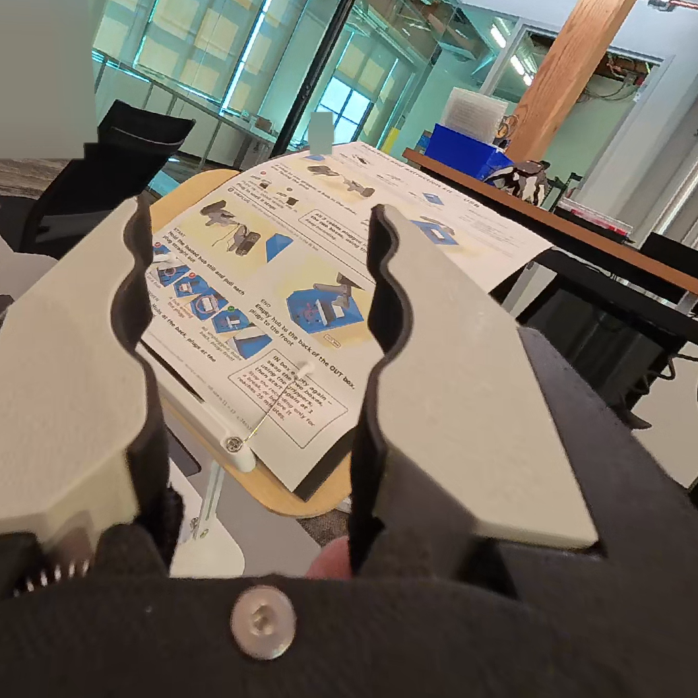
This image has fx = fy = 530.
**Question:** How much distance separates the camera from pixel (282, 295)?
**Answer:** 47.7cm

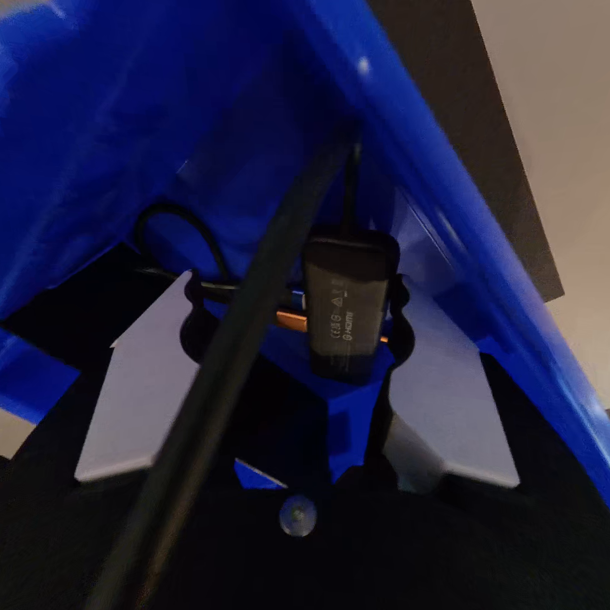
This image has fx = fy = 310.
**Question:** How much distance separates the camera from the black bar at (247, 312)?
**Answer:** 5.1cm

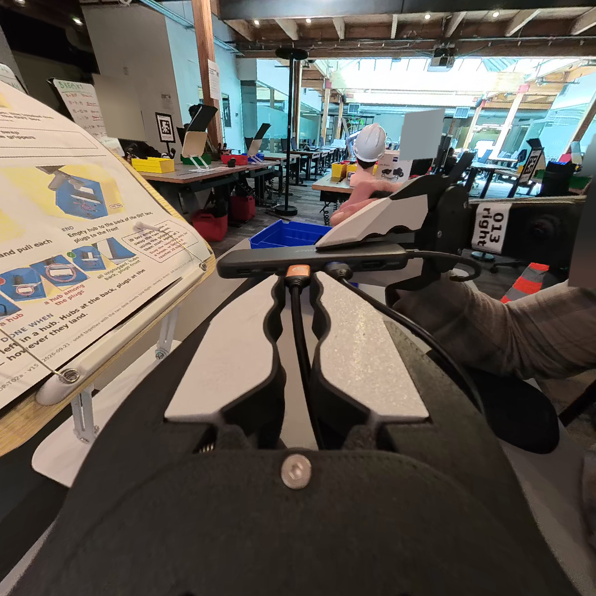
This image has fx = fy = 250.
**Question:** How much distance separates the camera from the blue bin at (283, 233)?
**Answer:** 81.7cm

